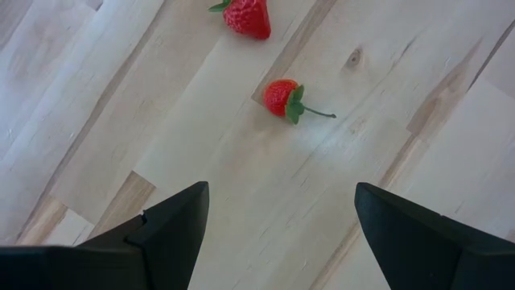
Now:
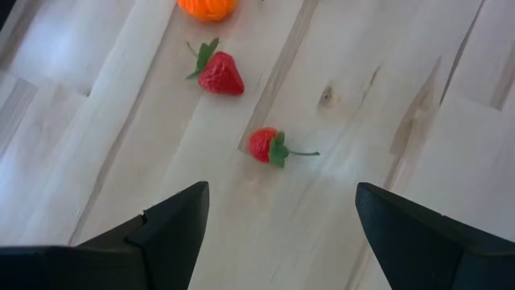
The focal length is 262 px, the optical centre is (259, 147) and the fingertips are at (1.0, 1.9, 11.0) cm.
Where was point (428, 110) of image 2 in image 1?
[455, 92]
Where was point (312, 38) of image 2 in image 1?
out of view
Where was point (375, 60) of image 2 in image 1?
[413, 30]
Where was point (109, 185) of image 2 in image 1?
[109, 113]
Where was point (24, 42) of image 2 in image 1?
out of view
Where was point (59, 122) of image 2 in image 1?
[61, 33]
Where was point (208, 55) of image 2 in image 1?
out of view
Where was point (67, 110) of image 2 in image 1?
[72, 21]
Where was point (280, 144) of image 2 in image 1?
[297, 99]
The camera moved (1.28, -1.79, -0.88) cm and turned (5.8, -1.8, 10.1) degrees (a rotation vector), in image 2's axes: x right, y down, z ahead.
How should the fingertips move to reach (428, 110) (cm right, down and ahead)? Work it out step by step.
Same point in image 1: (455, 92)
Lens distortion: small
Corrected for the turn = (455, 92) rotated by (-5.8, 1.8, -10.1) degrees = (453, 84)
Disparity in y = 84 - 110 = -26 px
Pixels from centre = 84 - 147 = -63 px
Depth = (focal length * move down - pixels from centre * move ahead) / disparity = (262 * (-1.79) - (-63) * (-0.88)) / (-26) = (-468.98 - 55.44) / (-26) = -524.42 / (-26) = 20.2 cm
Right of the camera ~ 13.2 cm
Down from the camera ~ -2.9 cm
From the fingertips = (right, down, depth) - fingertips = (13.2, -2.9, 20.2) - (1.0, 1.9, 11.0) = (12.2, -4.8, 9.2) cm
Would closing now pinch that exact spot? no
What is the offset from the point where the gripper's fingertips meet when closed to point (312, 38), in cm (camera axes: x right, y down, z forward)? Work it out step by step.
Same point in image 1: out of view, so can't triangulate
Estimated depth ~ 21.0 cm
Right of the camera = (x - centre x) * depth / focal length = (312 - 259) * 21.0 / 262 = 4.2 cm
Down from the camera = (y - centre y) * depth / focal length = (38 - 147) * 21.0 / 262 = -8.7 cm
From the fingertips = (right, down, depth) - fingertips = (4.2, -8.7, 21.0) - (1.0, 1.9, 11.0) = (3.2, -10.6, 10.0) cm
Would closing now pinch that exact spot? no
